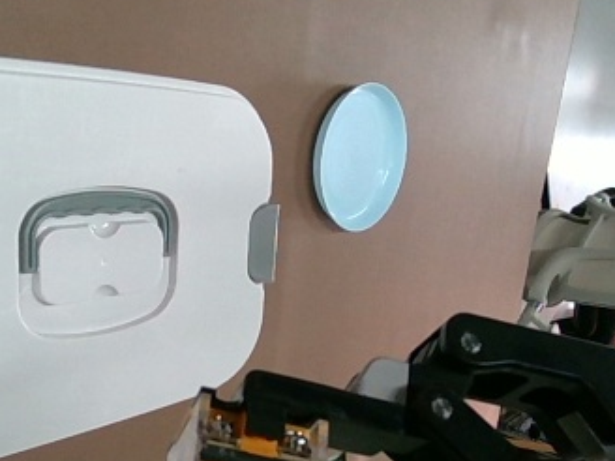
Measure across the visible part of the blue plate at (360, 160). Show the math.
True size ≈ 18.4 cm
Edges: (360, 85), (360, 229)
Size in the image = 229 − 85 = 144 px
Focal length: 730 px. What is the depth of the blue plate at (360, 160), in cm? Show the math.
Depth = focal length × true size / size in the image = 730 × 18.4 / 144 = 93.3 cm
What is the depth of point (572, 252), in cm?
219.8
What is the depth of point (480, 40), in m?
1.12
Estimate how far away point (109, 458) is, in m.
0.74
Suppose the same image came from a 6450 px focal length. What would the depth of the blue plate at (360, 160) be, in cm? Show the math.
Depth = focal length × true size / size in the image = 6450 × 18.4 / 144 = 824.2 cm
